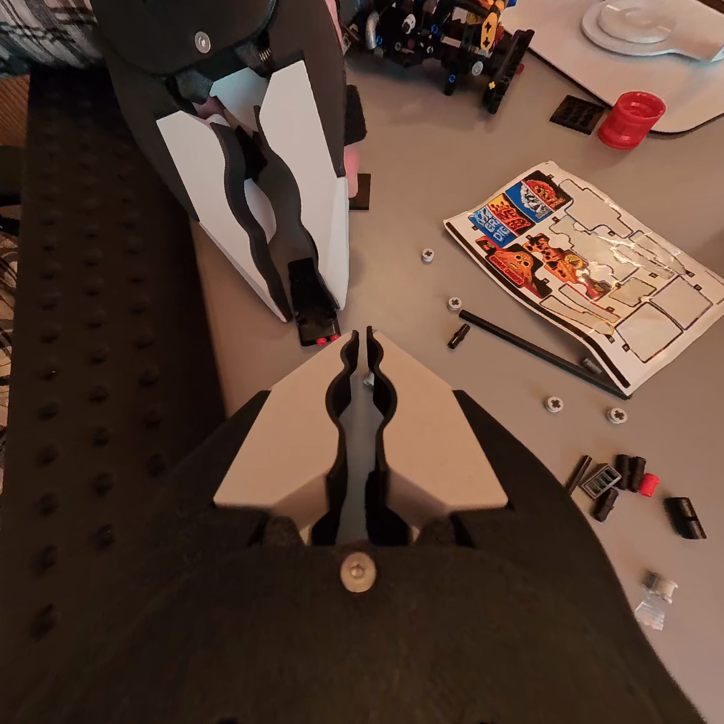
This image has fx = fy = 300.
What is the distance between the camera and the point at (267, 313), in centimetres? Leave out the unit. 18.5
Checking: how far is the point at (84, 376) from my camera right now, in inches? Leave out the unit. 6.0
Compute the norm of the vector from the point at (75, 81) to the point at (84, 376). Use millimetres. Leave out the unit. 263
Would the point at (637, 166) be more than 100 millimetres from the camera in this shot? Yes.
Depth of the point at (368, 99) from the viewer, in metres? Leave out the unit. 0.255
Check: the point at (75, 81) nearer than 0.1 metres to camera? No.
